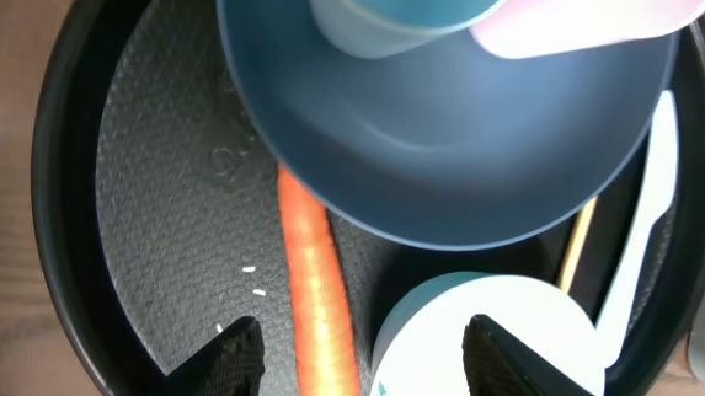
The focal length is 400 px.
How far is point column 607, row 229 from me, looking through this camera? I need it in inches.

I'd say 9.3 in.

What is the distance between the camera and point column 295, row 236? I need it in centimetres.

The depth is 18.8 cm.

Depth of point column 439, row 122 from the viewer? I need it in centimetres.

Close to 21.1 cm.

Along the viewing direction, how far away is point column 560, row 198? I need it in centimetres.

It's about 18.5 cm away.

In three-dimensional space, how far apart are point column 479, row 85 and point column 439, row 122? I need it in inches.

That's roughly 1.2 in.

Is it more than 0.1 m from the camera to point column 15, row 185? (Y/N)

Y.

